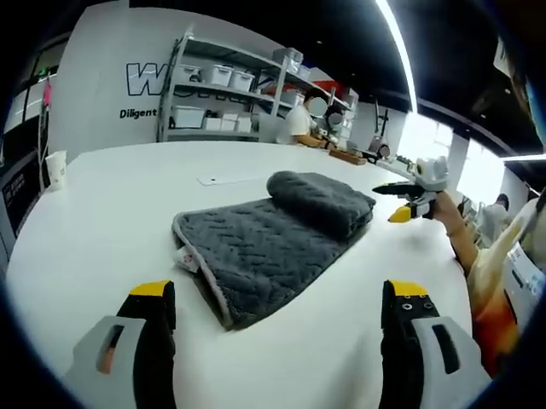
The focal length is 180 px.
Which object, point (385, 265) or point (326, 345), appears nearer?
point (326, 345)

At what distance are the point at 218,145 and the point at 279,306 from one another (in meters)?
0.84

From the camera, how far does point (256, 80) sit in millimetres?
2567

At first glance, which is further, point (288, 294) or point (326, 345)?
point (288, 294)

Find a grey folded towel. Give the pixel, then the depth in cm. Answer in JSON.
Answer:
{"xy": [273, 235], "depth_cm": 23.1}

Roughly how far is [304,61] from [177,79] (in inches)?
122.15

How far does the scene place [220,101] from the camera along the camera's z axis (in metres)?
2.40

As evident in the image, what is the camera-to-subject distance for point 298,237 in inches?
9.36

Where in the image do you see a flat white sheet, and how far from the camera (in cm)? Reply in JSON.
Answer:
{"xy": [223, 179], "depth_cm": 41.9}

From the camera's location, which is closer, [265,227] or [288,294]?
[288,294]

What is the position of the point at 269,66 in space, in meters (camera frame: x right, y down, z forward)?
(-0.105, -2.067, 2.123)

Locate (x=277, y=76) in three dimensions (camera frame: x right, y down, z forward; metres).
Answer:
(0.027, -2.293, 2.651)

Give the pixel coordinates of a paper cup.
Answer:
(56, 169)

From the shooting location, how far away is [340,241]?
0.814 feet

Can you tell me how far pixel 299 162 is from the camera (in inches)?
31.31

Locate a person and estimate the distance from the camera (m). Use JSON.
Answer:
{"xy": [304, 123], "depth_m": 1.524}

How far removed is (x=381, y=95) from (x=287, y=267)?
6.24 metres

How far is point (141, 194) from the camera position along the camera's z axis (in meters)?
0.27

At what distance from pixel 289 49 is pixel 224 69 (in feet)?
4.28

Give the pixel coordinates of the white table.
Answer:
(102, 221)

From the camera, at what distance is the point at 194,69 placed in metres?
1.48

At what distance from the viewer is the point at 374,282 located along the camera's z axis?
0.20 metres
